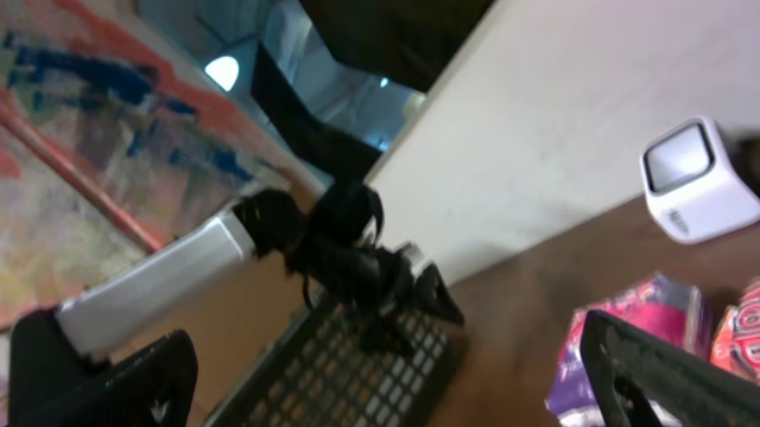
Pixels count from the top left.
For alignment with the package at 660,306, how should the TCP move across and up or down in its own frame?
Right by 0.234 m, down by 0.132 m

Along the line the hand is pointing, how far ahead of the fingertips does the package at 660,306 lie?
0.185 m

